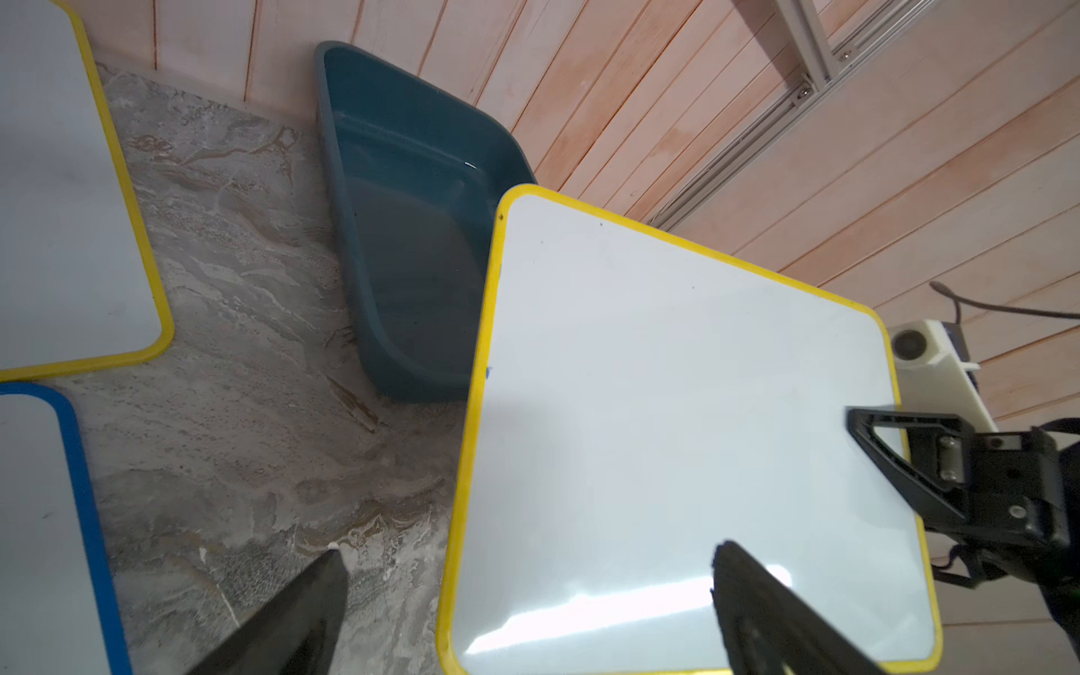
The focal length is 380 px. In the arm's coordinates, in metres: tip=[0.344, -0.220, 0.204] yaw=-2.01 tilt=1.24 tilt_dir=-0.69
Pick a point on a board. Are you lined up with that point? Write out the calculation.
Board: pixel (671, 408)
Going straight down, the gripper lands at: (452, 587)
Gap right in the picture ≈ 0.089 m
Gap up in the picture ≈ 0.074 m
Picture right, in the arm's axes = (cos(yaw), sin(yaw)) = (cos(-2.01), sin(-2.01)) = (-0.425, -0.905)
Picture up, in the arm's axes = (-sin(yaw), cos(yaw)) = (0.905, -0.425)
Move = gap right * picture right + gap up * picture up = 0.089 * (-0.425, -0.905) + 0.074 * (0.905, -0.425) = (0.029, -0.112) m
Goal = tip + move = (0.344, -0.220) + (0.029, -0.112) = (0.373, -0.332) m
Distance to move = sqrt(0.029^2 + (-0.112)^2) = 0.116 m
Lined up (within 0.02 m)? 0.116 >= 0.02, so no
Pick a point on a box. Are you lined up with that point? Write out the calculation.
Box: pixel (408, 234)
Going straight down, the gripper lands at: (452, 587)
Gap right in the picture ≈ -0.028 m
Gap up in the picture ≈ 0.316 m
Picture right, in the arm's axes = (cos(yaw), sin(yaw)) = (cos(-2.01), sin(-2.01)) = (-0.425, -0.905)
Picture up, in the arm's axes = (-sin(yaw), cos(yaw)) = (0.905, -0.425)
Move = gap right * picture right + gap up * picture up = -0.028 * (-0.425, -0.905) + 0.316 * (0.905, -0.425) = (0.298, -0.109) m
Goal = tip + move = (0.344, -0.220) + (0.298, -0.109) = (0.642, -0.329) m
Distance to move = sqrt(0.298^2 + (-0.109)^2) = 0.317 m
Lined up (within 0.02 m)? 0.317 >= 0.02, so no
